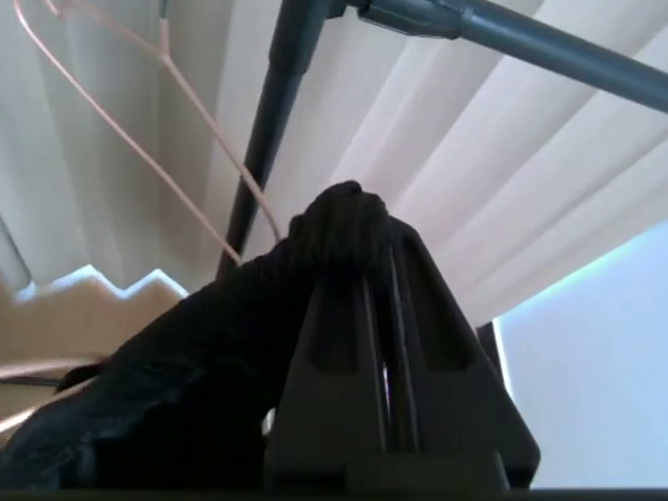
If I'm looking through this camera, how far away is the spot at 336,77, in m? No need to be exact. 0.73 metres
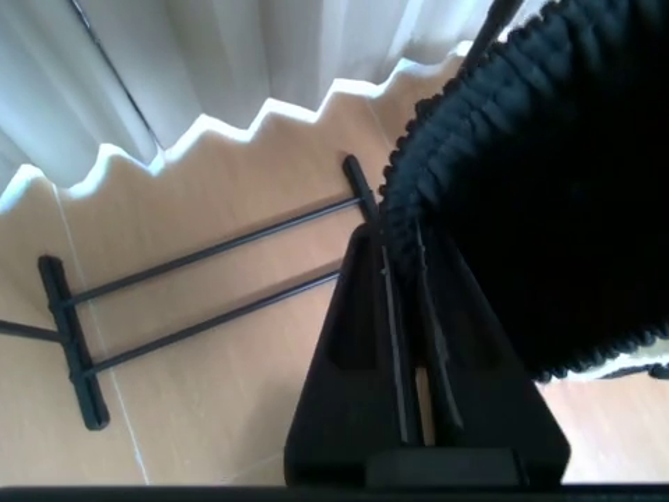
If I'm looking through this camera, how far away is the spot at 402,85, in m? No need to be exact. 1.37 metres
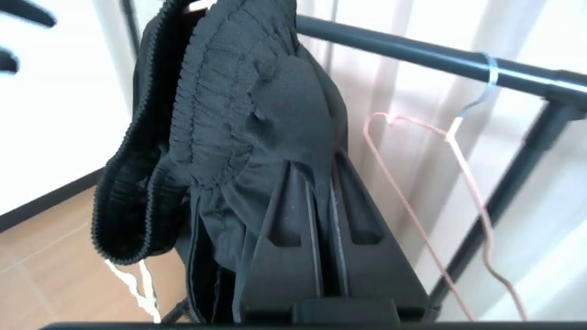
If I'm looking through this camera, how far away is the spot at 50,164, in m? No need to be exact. 1.51 metres
